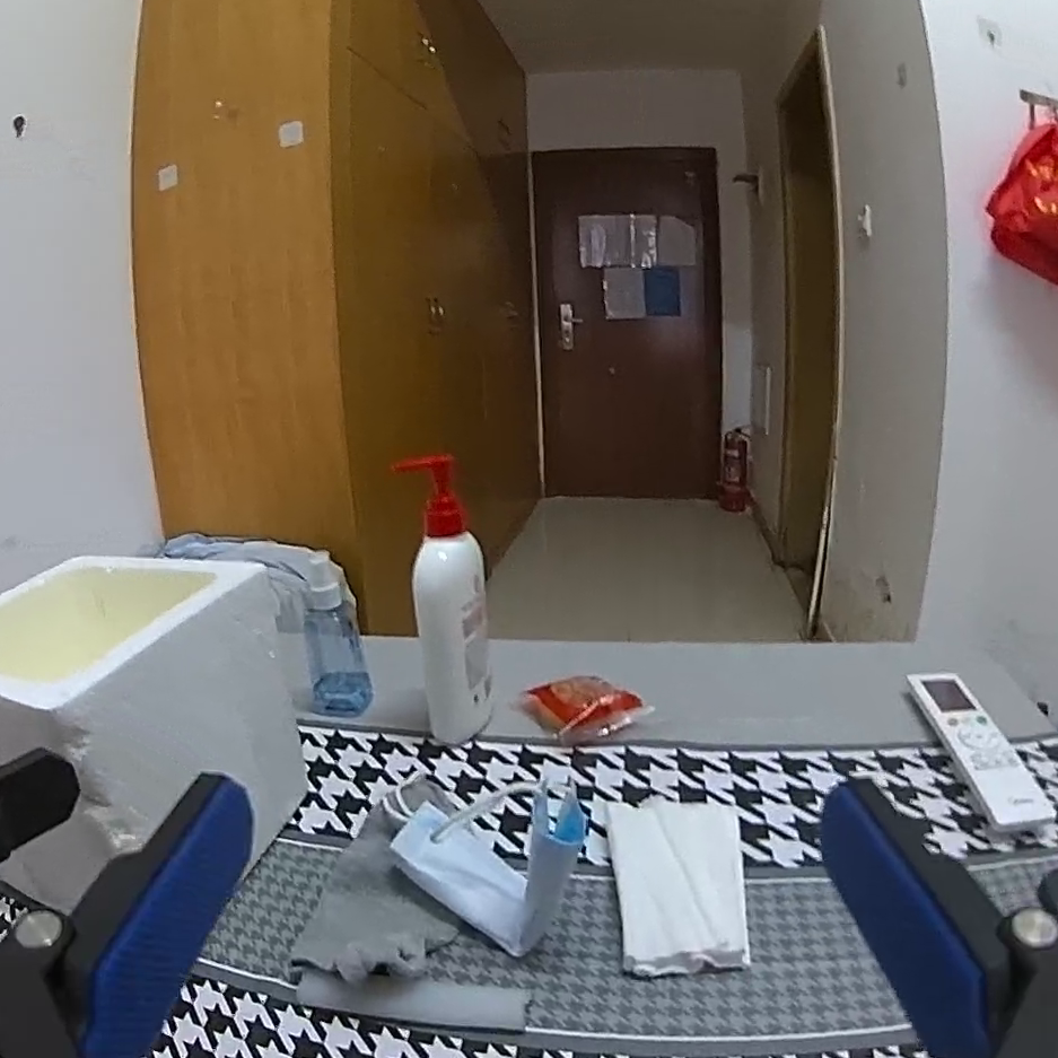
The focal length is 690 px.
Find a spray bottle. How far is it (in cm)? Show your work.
Position in the image: (448, 565)
Endpoints: (414, 603), (483, 594)
Size in pixels = sqrt((483 - 414)^2 + (603 - 594)^2) = 70 px
True size: about 4.8 cm
Distance = focal length * true size / size in pixels = 690 * 4.8 / 70 = 47.3 cm
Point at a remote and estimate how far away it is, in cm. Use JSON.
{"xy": [999, 784], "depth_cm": 35.8}
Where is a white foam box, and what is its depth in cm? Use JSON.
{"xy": [140, 672], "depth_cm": 27.7}
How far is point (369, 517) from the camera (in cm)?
167.7
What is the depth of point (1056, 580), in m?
1.215
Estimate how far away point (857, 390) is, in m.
1.742
